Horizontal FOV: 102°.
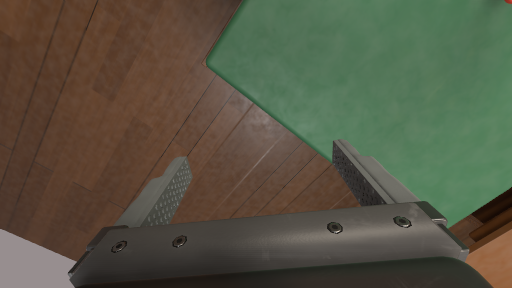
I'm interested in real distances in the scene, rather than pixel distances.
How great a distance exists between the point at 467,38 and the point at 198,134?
1.28m

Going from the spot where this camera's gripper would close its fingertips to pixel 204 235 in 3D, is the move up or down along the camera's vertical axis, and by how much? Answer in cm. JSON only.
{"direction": "down", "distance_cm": 1.8}

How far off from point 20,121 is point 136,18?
1070 mm

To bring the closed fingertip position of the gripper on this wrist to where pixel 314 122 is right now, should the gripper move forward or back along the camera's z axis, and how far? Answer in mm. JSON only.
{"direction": "forward", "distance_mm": 311}

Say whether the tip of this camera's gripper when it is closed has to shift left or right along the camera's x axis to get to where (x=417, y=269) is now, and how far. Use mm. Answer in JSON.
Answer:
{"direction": "right", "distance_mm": 36}

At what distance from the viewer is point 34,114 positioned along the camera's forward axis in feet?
4.44

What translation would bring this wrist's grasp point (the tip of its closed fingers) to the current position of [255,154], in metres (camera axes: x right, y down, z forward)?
(-0.007, 0.061, 1.294)

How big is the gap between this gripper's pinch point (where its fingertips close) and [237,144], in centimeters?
127.1

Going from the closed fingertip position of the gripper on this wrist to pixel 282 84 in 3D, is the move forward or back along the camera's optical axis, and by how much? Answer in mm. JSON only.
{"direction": "forward", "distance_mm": 278}

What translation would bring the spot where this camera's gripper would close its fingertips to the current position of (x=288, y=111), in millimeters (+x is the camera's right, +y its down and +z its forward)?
(69, -84, 302)

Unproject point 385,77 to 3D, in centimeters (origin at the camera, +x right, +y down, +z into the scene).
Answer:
(26.8, -13.8, 43.4)

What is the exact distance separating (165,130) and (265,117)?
0.67 m

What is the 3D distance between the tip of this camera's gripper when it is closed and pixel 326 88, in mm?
342

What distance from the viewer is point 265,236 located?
6.7 centimetres

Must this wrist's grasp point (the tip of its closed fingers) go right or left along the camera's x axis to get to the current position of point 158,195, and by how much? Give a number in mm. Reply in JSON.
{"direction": "left", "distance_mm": 58}

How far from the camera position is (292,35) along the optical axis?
405 mm

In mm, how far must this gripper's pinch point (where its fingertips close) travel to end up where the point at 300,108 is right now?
326

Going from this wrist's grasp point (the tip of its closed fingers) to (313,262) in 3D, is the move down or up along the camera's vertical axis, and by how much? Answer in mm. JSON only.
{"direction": "down", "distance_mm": 20}

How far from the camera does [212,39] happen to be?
117.2 cm

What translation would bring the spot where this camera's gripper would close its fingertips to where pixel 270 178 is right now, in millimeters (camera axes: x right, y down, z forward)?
(103, 240, 1371)
